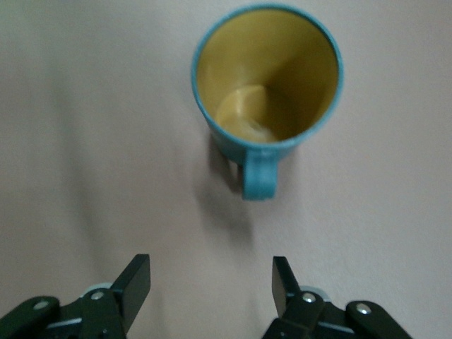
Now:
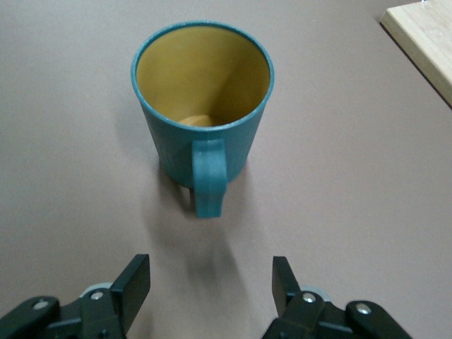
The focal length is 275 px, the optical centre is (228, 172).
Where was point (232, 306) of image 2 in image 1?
[264, 275]
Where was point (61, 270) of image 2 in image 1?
[125, 224]
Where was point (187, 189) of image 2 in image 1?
[235, 164]
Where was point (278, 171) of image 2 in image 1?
[328, 155]
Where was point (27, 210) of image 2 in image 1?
[95, 168]
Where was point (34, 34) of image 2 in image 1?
out of view
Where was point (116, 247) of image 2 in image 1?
[169, 211]
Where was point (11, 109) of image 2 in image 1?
[75, 64]
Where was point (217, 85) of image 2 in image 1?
[278, 62]
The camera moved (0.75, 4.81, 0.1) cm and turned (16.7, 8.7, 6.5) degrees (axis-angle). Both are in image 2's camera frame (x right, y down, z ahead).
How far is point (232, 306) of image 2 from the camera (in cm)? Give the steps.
Match in image 1: (264, 275)
Lens distortion: small
Without the rotation = (264, 275) rotated by (-16.7, -8.7, -6.5) degrees = (243, 375)
Parallax in y = 375 − 306 = 69 px
Pixels from centre = 375 − 172 = 203 px
Depth = (focal length × move down − pixels from centre × move ahead) ÷ parallax = (275 × 4.81 − 203 × 0.1) ÷ 69 = (1322.75 − 20.3) ÷ 69 = 1302.45 ÷ 69 = 18.9 cm
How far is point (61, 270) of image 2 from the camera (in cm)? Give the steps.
Match in image 1: (125, 224)
Lens distortion: small
Without the rotation = (125, 224) rotated by (-16.7, -8.7, -6.5) degrees = (71, 340)
Parallax in y = 340 − 270 = 70 px
Pixels from centre = 340 − 172 = 168 px
Depth = (focal length × move down − pixels from centre × move ahead) ÷ parallax = (275 × 4.81 − 168 × 0.1) ÷ 70 = (1322.75 − 16.8) ÷ 70 = 1305.95 ÷ 70 = 18.7 cm
